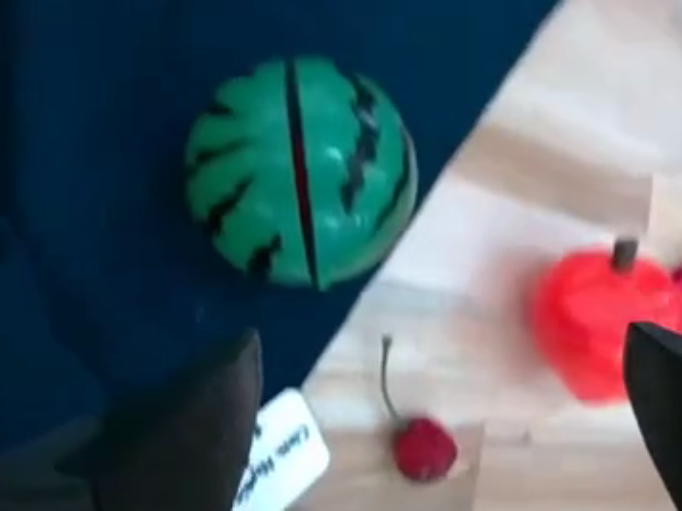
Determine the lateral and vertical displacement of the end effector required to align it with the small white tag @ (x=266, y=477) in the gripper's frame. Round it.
Left by 5 cm / down by 8 cm

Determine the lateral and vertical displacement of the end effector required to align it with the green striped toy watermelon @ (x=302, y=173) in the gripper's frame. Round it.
Left by 3 cm / up by 2 cm

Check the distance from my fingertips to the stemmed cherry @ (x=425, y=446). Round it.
12 cm

